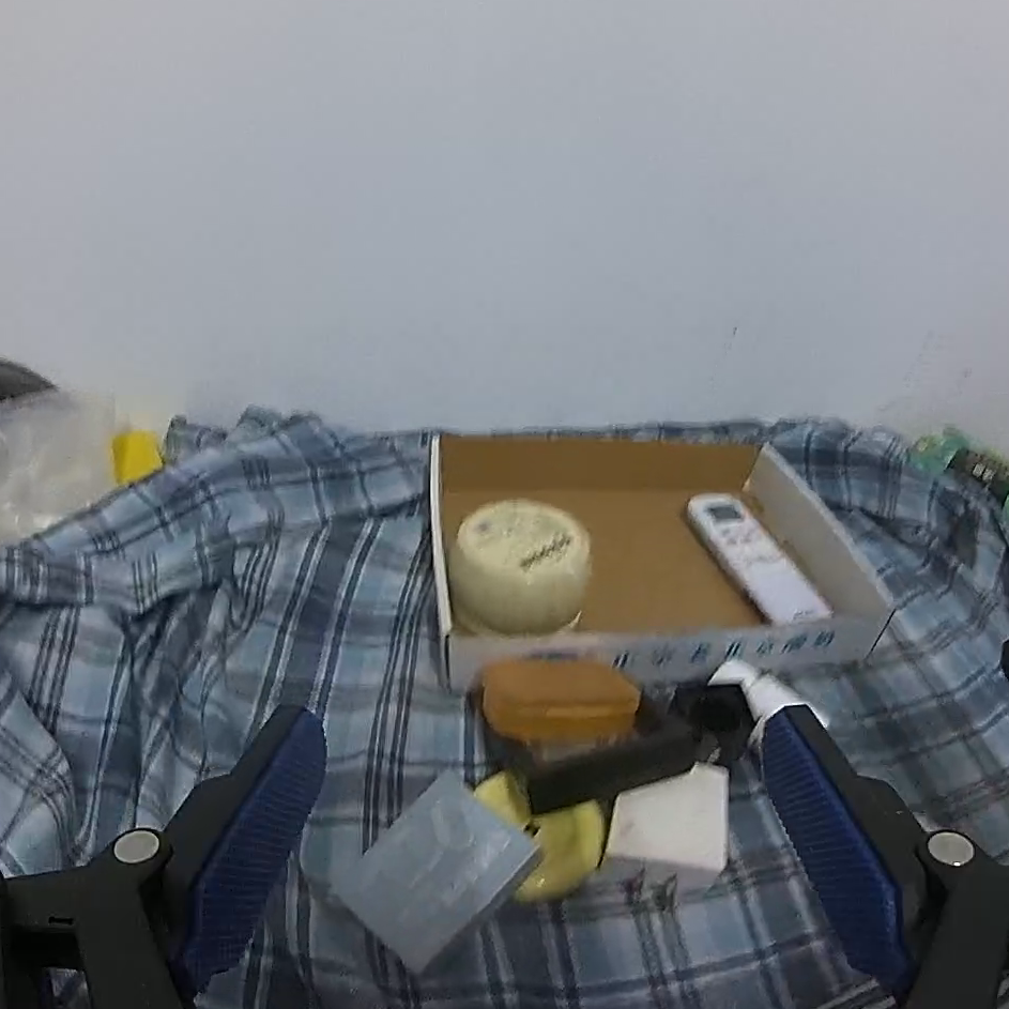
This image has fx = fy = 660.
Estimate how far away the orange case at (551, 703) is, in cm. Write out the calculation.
Real size ~ 6.4 cm
Endpoints: (479, 703), (641, 703)
Size in pixels = 641 - 479 = 162 px
Depth = focal length * real size / size in pixels = 660 * 6.4 / 162 = 26.1 cm
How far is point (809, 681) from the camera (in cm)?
32.7
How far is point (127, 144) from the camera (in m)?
0.319
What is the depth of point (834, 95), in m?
0.407
